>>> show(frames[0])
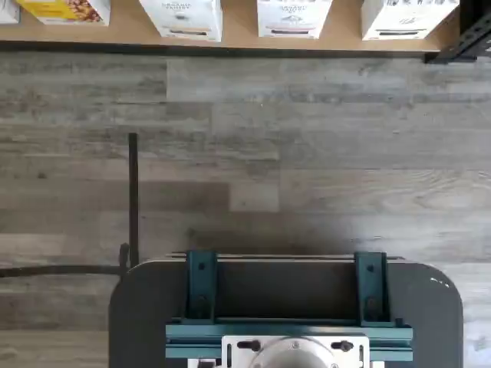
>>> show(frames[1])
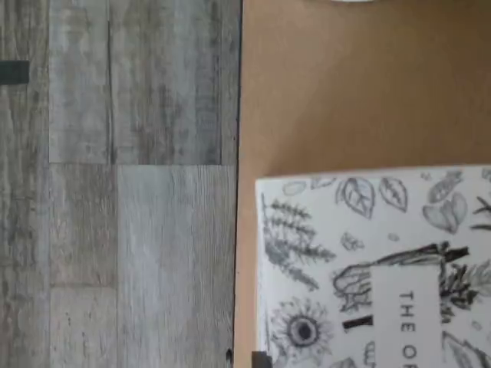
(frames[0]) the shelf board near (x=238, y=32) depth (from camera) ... 92.2 cm.
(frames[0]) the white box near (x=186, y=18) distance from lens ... 81.3 cm.
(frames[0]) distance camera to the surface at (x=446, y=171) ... 98.4 cm.
